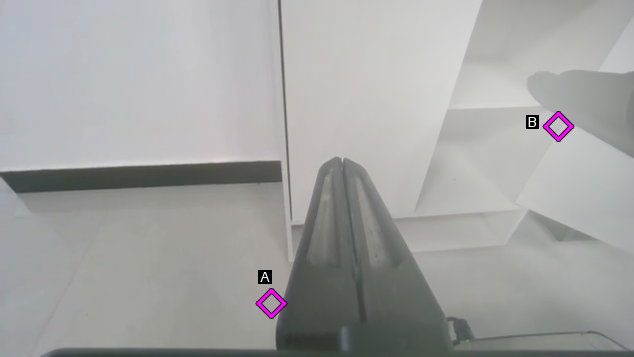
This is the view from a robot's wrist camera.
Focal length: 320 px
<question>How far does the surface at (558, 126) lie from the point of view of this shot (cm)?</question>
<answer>34.0</answer>
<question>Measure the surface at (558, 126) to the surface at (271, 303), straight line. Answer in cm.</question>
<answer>36.7</answer>
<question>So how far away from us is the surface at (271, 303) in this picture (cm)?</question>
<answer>36.3</answer>
